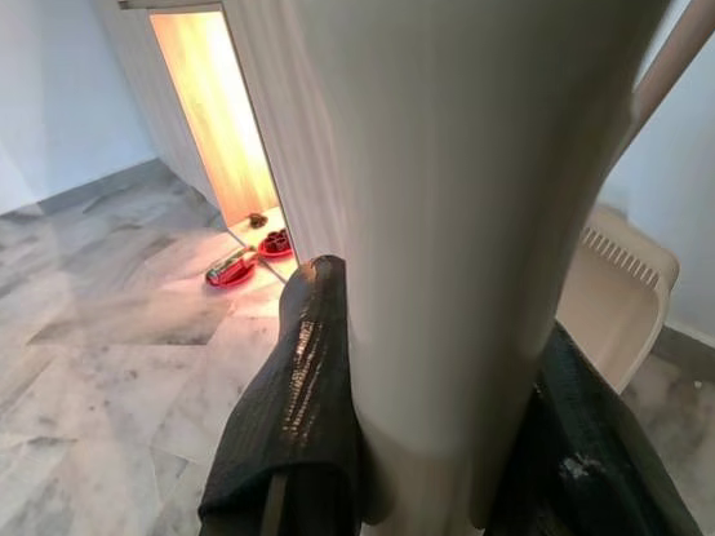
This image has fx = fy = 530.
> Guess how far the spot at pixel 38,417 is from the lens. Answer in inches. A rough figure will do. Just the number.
49
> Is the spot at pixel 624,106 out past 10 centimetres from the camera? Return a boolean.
false
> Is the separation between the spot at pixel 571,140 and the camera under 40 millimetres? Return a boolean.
false
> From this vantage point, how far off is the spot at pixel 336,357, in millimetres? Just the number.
64
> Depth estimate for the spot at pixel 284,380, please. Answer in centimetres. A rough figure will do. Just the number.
6
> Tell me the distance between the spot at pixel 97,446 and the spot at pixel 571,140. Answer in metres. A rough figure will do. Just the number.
1.28
